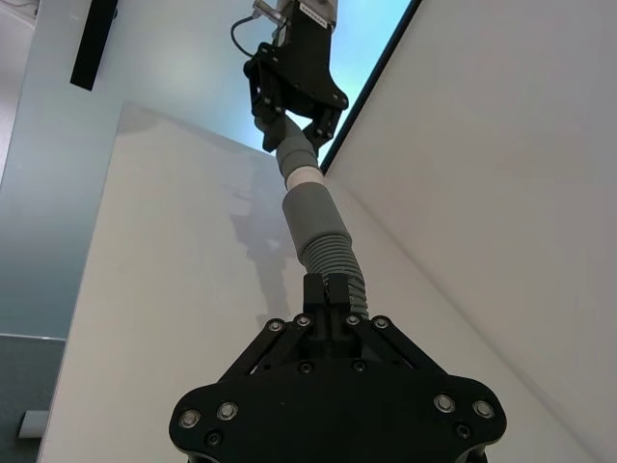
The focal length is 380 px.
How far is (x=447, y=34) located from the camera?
2.814 feet

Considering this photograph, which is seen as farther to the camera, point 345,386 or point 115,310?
point 115,310

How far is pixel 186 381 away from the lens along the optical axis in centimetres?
23.5

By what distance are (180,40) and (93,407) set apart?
89.4 cm

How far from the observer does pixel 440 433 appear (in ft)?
0.32

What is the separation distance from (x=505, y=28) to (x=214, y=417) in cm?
82.6

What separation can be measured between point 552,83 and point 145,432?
2.219 feet

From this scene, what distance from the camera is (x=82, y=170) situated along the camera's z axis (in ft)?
3.15

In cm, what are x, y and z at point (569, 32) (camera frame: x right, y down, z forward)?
(39.5, -30.4, 57.3)

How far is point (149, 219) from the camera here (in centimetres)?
40.2

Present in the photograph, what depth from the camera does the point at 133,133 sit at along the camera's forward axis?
1.978 feet

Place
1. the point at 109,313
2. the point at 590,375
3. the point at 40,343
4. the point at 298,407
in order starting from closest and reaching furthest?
1. the point at 298,407
2. the point at 109,313
3. the point at 590,375
4. the point at 40,343

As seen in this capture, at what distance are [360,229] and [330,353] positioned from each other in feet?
1.97

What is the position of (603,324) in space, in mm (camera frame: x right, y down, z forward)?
(324, 103, 415)

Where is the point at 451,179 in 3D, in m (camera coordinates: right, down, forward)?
(0.264, -0.096, 0.707)

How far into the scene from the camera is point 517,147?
595 millimetres

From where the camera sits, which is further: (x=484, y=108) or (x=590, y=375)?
(x=484, y=108)

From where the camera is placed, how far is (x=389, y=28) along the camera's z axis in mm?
1099

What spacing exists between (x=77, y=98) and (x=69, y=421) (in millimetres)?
906

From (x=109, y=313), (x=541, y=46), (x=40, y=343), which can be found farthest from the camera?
(x=40, y=343)

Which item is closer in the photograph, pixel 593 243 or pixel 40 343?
pixel 593 243

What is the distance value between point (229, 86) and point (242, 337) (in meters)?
0.82

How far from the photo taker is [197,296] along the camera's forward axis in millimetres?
323
